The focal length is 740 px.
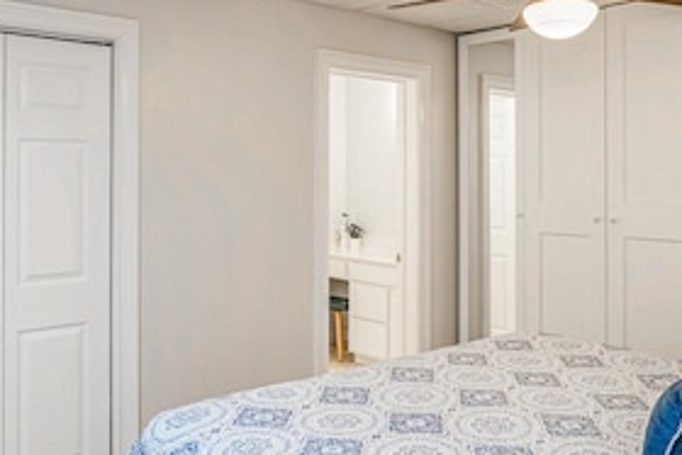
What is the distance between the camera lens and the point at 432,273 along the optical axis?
484cm

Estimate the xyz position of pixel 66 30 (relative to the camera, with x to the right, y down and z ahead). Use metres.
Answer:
(-1.19, -0.85, 3.09)

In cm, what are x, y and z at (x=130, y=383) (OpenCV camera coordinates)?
(-97, 70, 342)

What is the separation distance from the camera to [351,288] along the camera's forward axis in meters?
5.68

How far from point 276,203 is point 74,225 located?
42.9 inches

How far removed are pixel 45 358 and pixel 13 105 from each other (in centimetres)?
109

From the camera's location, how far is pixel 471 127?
195 inches

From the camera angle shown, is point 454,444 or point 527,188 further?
point 527,188

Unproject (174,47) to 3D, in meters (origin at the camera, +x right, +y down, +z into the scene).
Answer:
(-0.80, -0.87, 3.46)

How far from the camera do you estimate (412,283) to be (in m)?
4.82

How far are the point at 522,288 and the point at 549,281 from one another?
192mm

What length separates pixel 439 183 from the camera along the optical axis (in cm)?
484

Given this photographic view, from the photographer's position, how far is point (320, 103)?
13.4ft

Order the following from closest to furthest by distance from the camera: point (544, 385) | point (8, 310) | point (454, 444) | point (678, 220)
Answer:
point (454, 444) → point (544, 385) → point (8, 310) → point (678, 220)

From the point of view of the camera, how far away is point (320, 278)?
13.7 ft

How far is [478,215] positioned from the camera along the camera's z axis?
504 cm

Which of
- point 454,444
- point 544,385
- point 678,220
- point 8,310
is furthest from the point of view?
point 678,220

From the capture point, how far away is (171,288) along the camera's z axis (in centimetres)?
355

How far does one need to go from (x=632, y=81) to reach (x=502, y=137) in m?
2.36

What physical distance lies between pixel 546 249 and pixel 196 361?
206 centimetres

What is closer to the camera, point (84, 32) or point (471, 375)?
point (471, 375)

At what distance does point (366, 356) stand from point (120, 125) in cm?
299

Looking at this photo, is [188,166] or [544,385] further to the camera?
[188,166]
